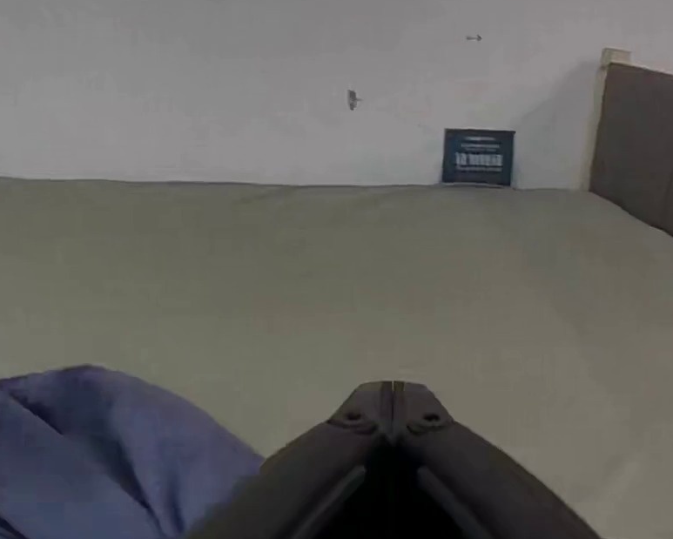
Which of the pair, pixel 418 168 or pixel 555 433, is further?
pixel 418 168

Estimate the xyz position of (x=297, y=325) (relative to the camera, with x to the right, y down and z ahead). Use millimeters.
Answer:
(-49, 69, 613)

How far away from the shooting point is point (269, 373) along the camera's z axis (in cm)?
53.2

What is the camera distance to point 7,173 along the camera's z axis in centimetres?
110.0

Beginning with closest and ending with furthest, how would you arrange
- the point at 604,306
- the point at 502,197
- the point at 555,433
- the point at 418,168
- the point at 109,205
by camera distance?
the point at 555,433 → the point at 604,306 → the point at 109,205 → the point at 502,197 → the point at 418,168

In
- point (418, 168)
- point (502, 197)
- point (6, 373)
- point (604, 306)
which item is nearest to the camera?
point (6, 373)

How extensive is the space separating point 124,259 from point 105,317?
0.158 m

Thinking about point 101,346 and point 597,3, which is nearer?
point 101,346

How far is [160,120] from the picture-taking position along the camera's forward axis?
1.057 m

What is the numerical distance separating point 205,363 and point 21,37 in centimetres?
96.5

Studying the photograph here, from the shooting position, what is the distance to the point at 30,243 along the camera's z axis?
76.1 centimetres

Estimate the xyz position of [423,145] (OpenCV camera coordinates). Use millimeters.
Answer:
(202, -286, 1111)

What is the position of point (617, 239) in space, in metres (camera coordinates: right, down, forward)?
(0.490, -0.036, 0.775)

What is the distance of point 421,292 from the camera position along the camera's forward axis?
0.682 meters

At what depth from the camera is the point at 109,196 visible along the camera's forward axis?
98.0 centimetres

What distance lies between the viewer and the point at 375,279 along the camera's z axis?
2.337ft

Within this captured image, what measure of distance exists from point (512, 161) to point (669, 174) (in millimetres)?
433

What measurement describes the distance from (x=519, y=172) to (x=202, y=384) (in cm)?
94.3

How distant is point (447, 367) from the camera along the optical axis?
53.8cm

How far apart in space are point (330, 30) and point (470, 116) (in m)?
0.383

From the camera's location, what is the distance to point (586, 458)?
406 mm

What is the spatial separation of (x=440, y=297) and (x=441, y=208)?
13.59 inches

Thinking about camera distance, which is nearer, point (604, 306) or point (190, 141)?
point (604, 306)
